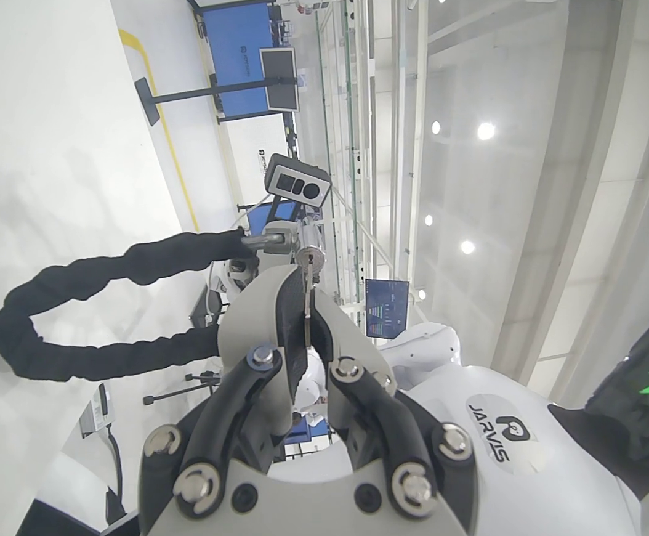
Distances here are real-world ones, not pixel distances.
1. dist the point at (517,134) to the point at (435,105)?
4.6 feet
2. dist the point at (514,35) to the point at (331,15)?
8.1 feet
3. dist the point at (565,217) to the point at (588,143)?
2.9 feet
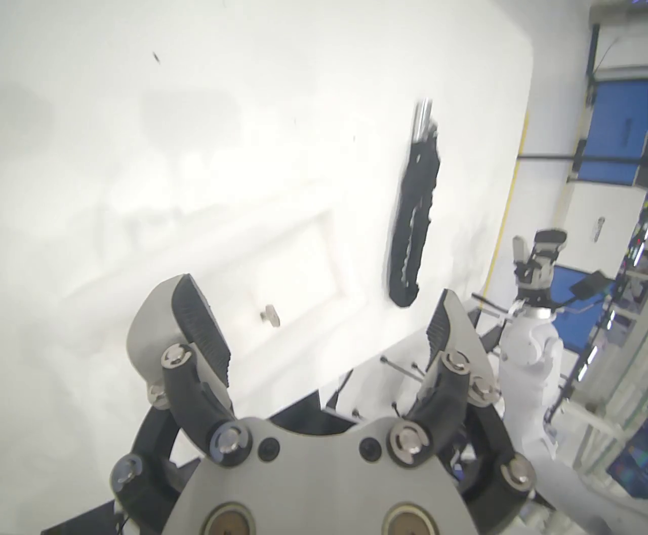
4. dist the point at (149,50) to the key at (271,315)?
0.8 feet
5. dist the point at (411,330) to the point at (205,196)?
1.5 feet
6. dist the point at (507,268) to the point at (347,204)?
11.6 feet
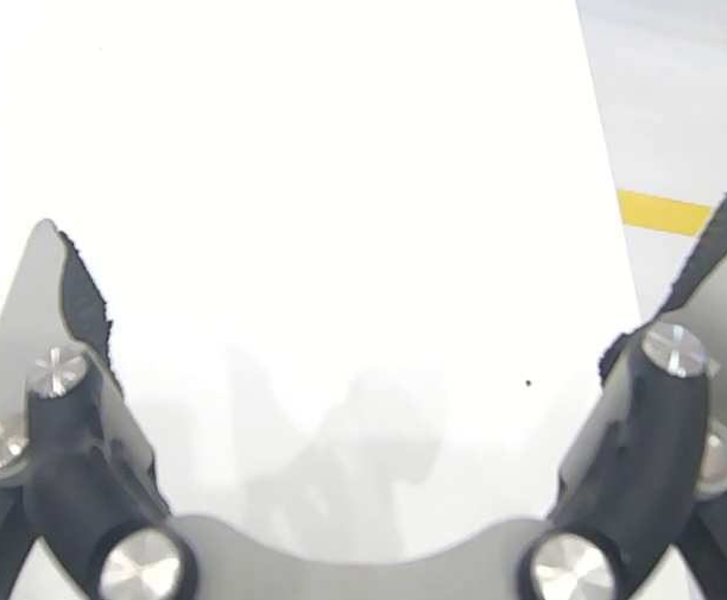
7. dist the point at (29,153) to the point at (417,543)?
0.7 feet
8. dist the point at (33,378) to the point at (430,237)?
0.6 feet
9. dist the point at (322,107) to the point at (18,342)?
0.7 feet
